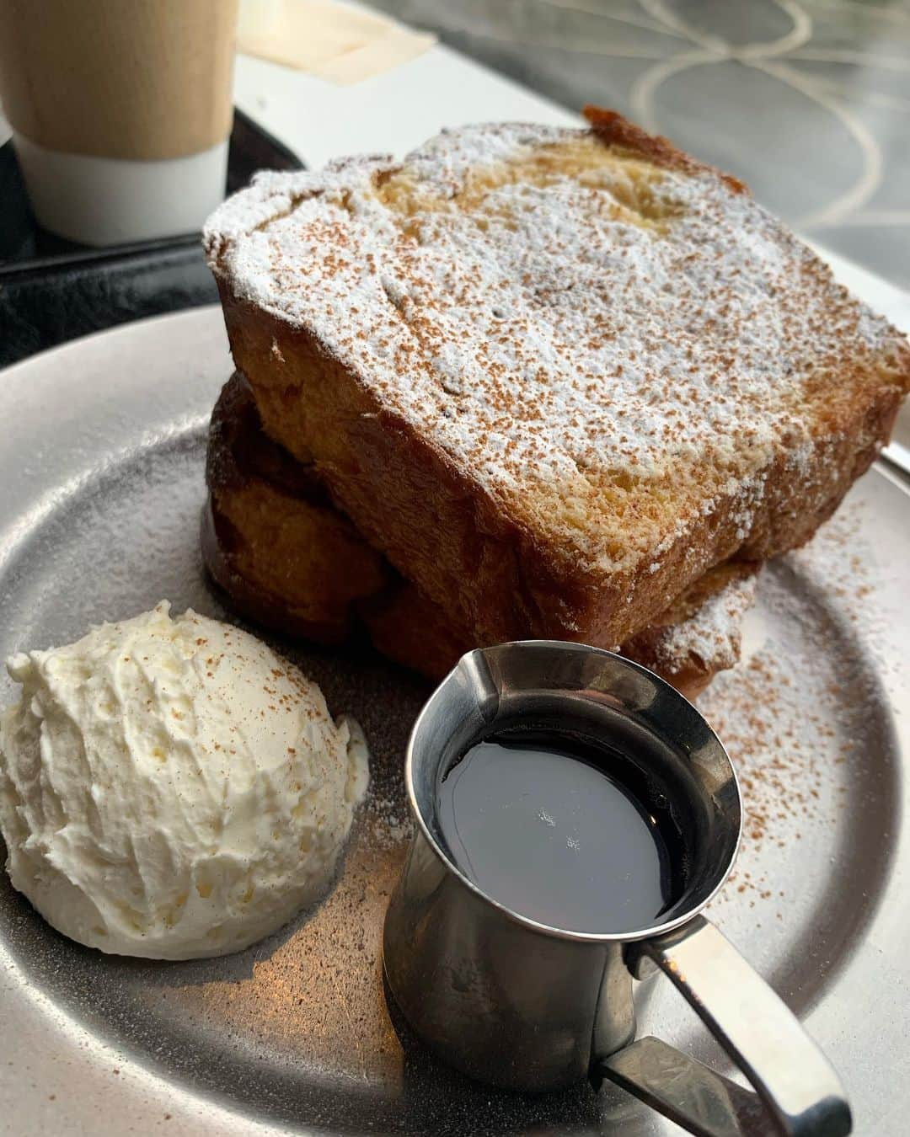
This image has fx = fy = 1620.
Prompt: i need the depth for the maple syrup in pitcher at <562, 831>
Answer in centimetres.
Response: Looking through the camera, the maple syrup in pitcher at <562, 831> is about 24.5 cm away.

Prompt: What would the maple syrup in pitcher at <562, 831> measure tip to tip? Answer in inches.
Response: The estimate for the length of the maple syrup in pitcher at <562, 831> is 1.6 in.

